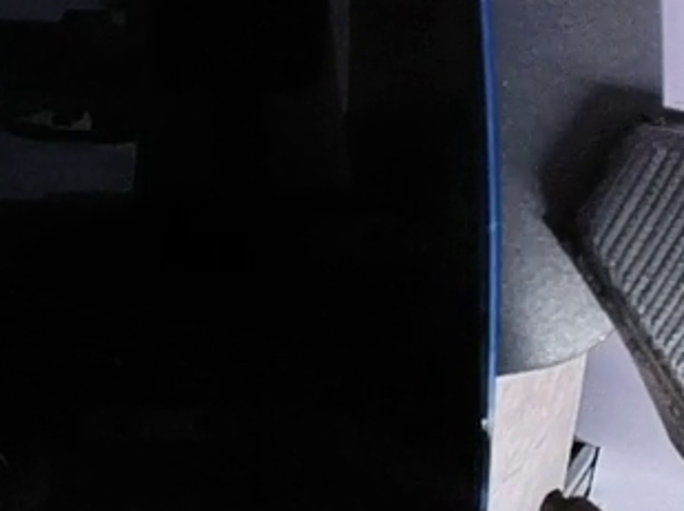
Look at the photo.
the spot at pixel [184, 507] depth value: 91mm
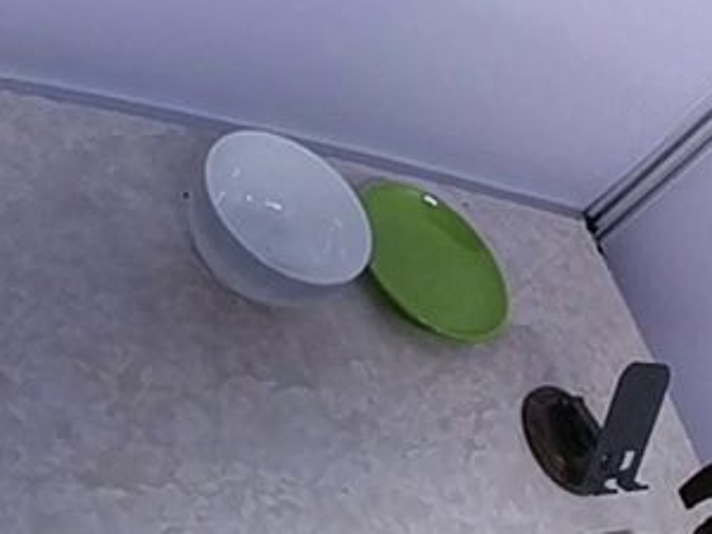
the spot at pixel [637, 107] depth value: 817mm
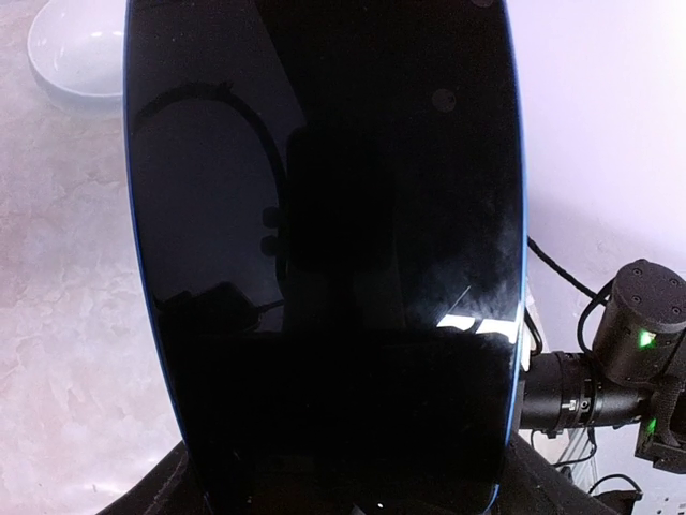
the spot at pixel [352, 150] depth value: 62mm
